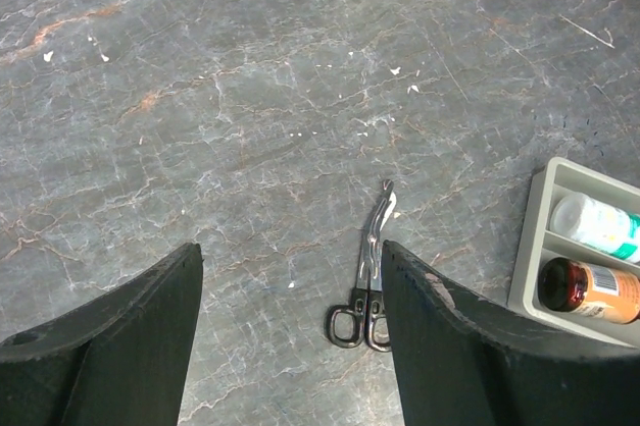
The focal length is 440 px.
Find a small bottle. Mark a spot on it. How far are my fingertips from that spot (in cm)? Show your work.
Where the fingertips would meet: at (289, 253), depth ≈ 14.9 cm
Small bottle: at (590, 290), depth ≈ 34.3 cm
Forward = object depth - fingertip depth = 34.3 - 14.9 = 19.4 cm
Right of the fingertips ≈ 23.3 cm
Down from the fingertips ≈ 5.4 cm
Straight-line distance = √(forward² + right² + down²) = √(19.4² + 23.3² + 5.4²) = 30.8 cm
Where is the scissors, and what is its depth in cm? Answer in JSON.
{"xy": [365, 308], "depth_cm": 35.8}
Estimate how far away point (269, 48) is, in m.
0.413
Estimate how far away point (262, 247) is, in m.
0.363
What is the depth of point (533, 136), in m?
0.428
